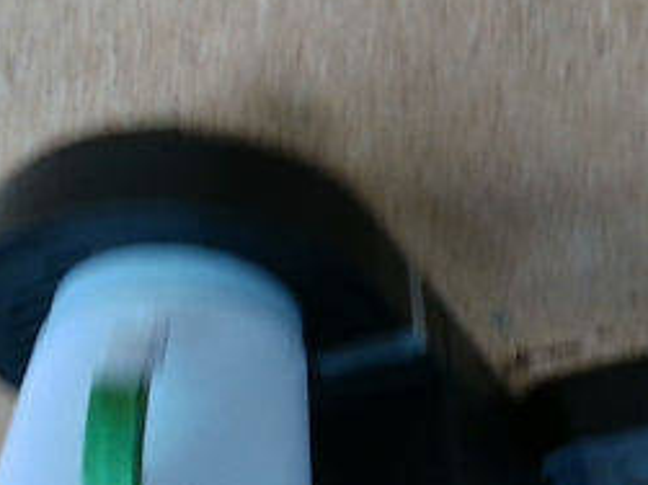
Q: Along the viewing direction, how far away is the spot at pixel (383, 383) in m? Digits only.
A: 0.233
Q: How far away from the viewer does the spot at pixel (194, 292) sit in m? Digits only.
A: 0.177
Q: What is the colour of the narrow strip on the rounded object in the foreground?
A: Green
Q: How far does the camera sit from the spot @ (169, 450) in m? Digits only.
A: 0.146
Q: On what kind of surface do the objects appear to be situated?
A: The objects appear to be on a light brown, wood-like surface.
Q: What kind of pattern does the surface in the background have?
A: A fine, streaky wood-like grain
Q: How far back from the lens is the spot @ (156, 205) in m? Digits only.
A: 0.176
